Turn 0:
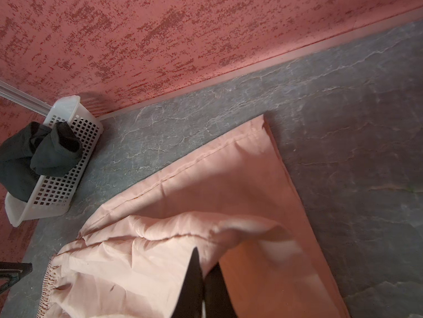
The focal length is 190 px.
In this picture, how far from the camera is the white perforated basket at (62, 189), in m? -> 0.502
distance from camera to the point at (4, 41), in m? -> 0.390
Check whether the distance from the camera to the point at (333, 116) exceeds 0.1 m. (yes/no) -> Yes.
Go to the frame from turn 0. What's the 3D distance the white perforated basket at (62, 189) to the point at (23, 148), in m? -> 0.214
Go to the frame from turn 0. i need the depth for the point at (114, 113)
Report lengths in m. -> 0.622
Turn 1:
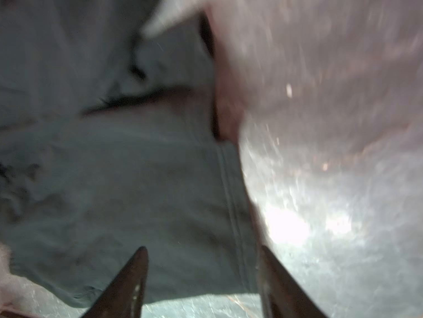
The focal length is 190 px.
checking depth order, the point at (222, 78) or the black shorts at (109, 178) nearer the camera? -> point at (222, 78)
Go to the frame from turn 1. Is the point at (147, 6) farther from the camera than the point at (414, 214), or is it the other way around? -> point at (147, 6)
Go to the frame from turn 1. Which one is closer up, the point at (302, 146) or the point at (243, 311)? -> point at (302, 146)
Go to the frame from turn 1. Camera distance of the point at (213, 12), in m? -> 0.169
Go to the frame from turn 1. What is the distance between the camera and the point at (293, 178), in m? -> 0.171
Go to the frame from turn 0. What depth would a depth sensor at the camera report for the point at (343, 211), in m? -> 0.206
